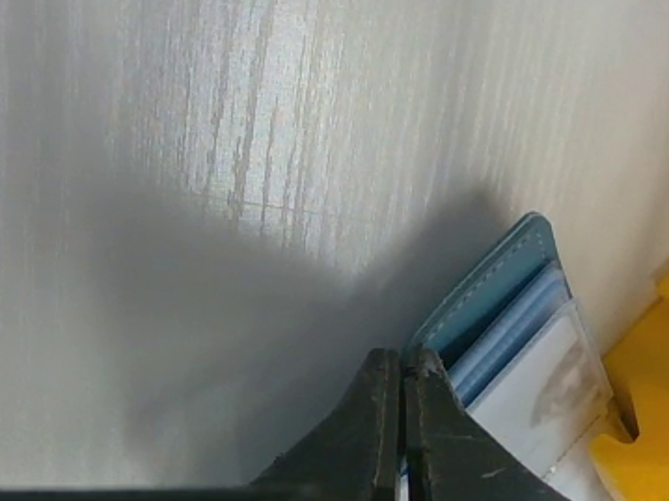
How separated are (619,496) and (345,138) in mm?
133

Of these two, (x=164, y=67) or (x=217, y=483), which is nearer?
(x=164, y=67)

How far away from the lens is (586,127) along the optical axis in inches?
6.62

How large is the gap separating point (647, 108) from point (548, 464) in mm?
95

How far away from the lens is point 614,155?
0.579 ft

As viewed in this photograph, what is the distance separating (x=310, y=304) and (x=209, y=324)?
0.069 feet

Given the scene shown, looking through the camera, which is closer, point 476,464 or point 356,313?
point 476,464

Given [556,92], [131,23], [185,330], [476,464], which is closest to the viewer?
[476,464]

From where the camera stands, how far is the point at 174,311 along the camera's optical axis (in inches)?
5.31

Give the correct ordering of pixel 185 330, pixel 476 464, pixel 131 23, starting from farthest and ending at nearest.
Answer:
pixel 185 330 > pixel 131 23 > pixel 476 464

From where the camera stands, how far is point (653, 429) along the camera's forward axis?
0.18m

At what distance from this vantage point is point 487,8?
5.65 inches

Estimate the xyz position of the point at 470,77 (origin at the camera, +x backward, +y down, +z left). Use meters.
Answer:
(-0.147, -0.035, -0.028)

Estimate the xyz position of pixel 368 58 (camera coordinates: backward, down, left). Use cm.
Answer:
(-13.5, -3.5, -0.6)

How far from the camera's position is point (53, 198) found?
11.8cm

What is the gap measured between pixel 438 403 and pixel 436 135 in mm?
62

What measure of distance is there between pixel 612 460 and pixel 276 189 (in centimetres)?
11.7

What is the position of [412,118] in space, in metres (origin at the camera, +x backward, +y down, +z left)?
(-0.144, -0.026, -0.016)

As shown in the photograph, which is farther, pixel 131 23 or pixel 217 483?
pixel 217 483

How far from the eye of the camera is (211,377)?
0.471ft

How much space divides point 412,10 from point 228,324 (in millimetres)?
69

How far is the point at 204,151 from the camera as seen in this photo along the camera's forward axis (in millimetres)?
127

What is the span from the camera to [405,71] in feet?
0.46
